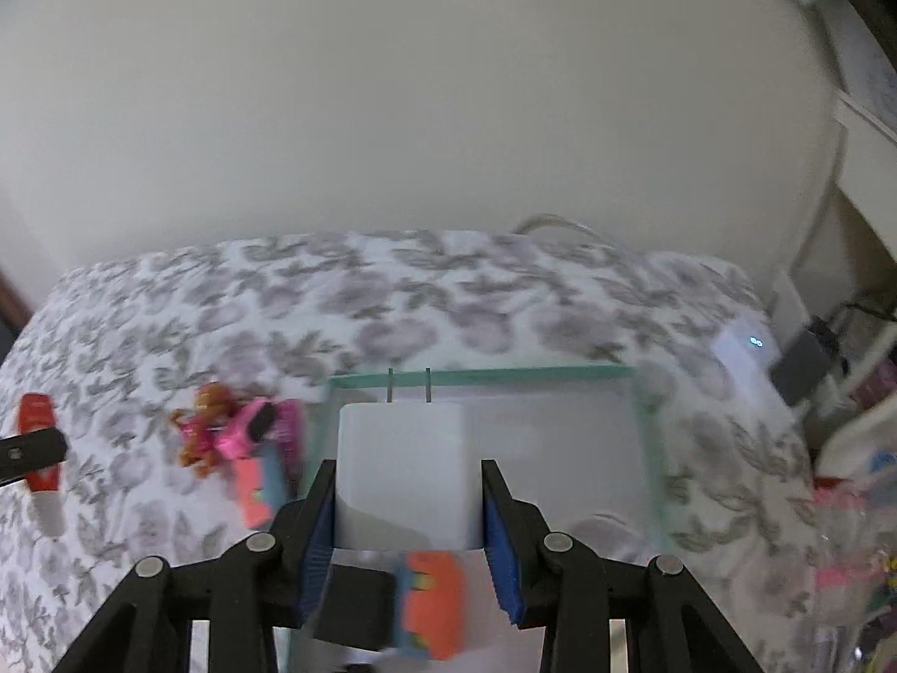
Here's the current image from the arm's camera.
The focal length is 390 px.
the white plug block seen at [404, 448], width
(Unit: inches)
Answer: Roughly 1.5 inches.
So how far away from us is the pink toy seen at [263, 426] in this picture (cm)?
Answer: Roughly 26.8 centimetres.
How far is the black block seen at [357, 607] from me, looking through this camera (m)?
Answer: Roughly 0.191 metres.
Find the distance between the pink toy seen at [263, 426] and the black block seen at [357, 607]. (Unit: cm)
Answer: Roughly 14.5 centimetres.
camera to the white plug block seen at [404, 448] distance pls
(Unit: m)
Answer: Roughly 0.104 metres.
